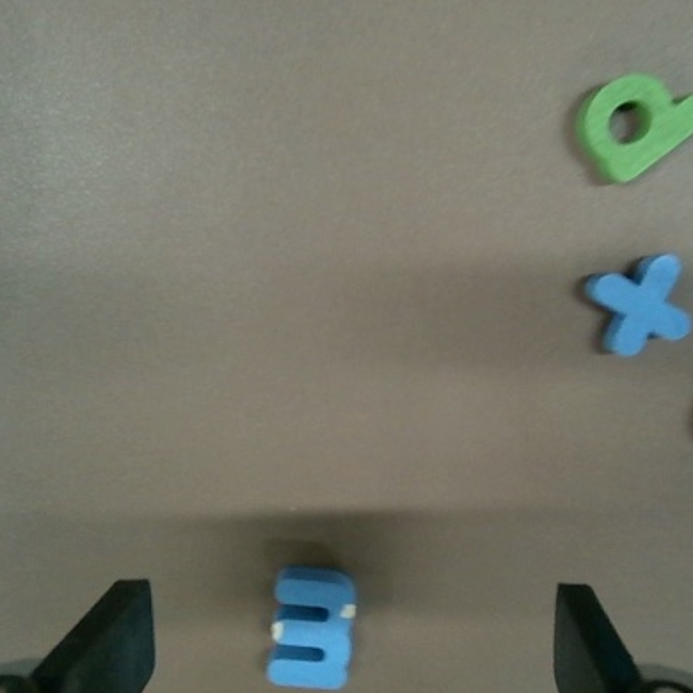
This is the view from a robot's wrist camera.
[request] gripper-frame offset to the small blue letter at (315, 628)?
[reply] Left by 0.014 m, down by 0.021 m, forward by 0.041 m.
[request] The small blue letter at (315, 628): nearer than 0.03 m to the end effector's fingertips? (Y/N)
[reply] N.
